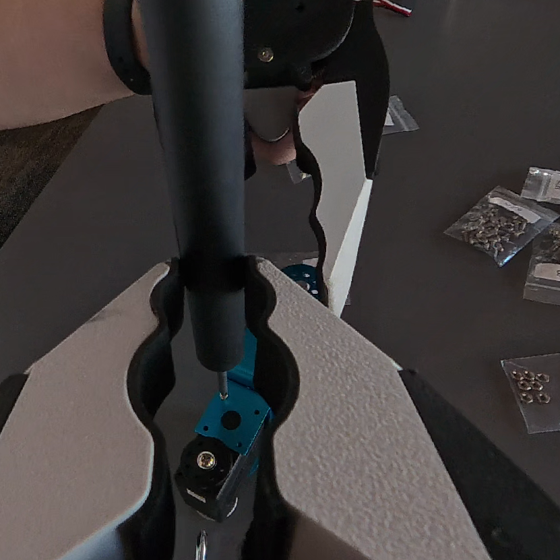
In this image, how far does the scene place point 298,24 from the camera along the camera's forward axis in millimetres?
227

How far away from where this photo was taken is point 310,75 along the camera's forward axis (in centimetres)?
23.1

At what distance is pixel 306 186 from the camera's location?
367 millimetres

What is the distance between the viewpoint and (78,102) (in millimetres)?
326

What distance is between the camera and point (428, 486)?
0.076 m

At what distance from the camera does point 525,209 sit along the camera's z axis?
35.5 cm

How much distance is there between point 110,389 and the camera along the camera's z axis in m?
0.088
